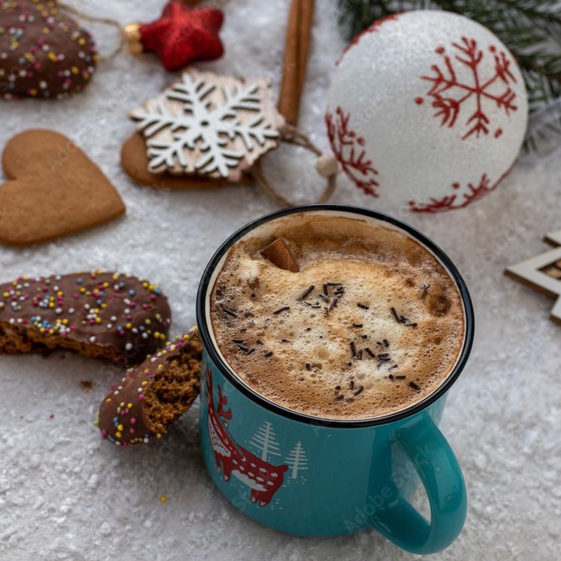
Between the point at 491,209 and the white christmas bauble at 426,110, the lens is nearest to the white christmas bauble at 426,110.
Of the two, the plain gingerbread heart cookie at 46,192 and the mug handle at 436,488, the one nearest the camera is the mug handle.
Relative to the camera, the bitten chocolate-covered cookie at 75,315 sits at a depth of forty-one centimetres.
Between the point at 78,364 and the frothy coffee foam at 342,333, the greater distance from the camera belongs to the point at 78,364.
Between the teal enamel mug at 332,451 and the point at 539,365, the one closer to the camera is the teal enamel mug at 332,451.
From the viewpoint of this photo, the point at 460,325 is thirty-five centimetres away.
